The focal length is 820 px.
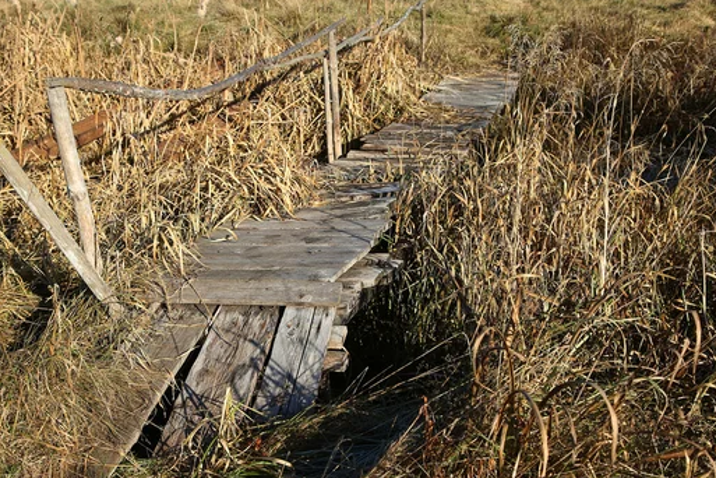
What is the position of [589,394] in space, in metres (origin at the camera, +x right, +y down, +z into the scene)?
(0.86, 0.58, 3.07)

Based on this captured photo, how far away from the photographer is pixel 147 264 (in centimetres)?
415

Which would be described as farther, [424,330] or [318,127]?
[318,127]

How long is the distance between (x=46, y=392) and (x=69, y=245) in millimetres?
652

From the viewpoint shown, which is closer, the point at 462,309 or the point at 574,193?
the point at 462,309

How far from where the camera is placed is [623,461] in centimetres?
265

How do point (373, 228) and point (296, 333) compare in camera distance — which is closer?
point (296, 333)

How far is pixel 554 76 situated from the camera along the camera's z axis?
9117 millimetres

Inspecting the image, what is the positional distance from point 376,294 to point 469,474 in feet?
6.95

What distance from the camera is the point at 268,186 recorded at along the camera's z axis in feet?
17.3

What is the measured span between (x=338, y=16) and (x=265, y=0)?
43.8 inches

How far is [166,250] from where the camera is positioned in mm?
4340

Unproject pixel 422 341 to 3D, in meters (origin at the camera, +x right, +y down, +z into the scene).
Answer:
(0.34, 0.54, 4.32)

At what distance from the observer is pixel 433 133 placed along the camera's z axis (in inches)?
283

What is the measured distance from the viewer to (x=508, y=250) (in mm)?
3837

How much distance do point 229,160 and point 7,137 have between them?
1.94 metres

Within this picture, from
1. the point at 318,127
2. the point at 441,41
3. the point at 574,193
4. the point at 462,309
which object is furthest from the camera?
the point at 441,41

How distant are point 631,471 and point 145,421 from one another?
1843 mm

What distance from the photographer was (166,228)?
4.43 metres

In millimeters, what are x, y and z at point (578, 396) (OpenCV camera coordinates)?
(763, 544, 2866)

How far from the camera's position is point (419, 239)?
495cm

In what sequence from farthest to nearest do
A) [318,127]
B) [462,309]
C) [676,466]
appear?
1. [318,127]
2. [462,309]
3. [676,466]

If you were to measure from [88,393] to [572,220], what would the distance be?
247cm
